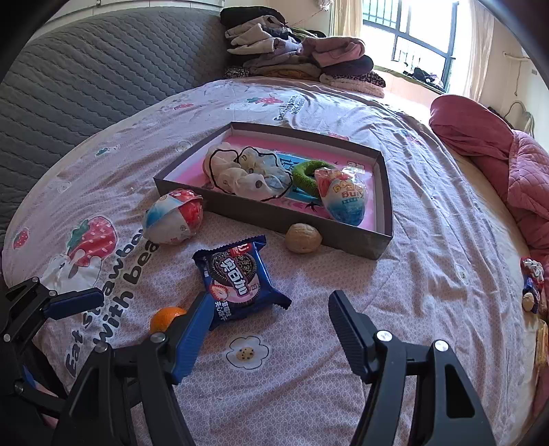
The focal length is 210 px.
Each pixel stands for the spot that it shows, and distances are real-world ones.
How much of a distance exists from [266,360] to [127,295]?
0.150 meters

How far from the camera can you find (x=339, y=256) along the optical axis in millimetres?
211

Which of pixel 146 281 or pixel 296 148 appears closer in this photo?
pixel 146 281

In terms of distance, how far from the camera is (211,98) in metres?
0.584

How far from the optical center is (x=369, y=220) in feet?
0.791

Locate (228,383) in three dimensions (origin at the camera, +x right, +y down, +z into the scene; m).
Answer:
(-0.034, 0.109, 0.132)

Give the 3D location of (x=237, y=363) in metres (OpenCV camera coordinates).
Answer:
(-0.027, 0.096, 0.142)

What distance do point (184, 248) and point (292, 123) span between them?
1.292ft

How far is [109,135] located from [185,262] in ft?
1.919

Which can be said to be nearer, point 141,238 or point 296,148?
point 141,238

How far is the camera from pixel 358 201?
7.90 inches

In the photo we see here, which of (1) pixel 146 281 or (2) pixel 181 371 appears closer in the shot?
(2) pixel 181 371

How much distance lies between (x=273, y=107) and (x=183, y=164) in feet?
1.176

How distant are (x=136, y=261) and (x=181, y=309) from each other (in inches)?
3.53

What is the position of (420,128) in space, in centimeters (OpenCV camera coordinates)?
(48.6, -36.7, 49.0)

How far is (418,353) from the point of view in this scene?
0.062m

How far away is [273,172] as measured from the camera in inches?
10.06

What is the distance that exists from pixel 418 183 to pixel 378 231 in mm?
195

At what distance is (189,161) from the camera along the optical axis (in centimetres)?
30.7

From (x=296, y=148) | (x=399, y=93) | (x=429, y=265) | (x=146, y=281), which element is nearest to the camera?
(x=146, y=281)

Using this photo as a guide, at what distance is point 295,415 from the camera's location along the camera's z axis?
0.379 feet

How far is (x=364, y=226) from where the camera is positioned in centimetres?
23.4

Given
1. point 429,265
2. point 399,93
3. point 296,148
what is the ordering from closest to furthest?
point 429,265, point 296,148, point 399,93
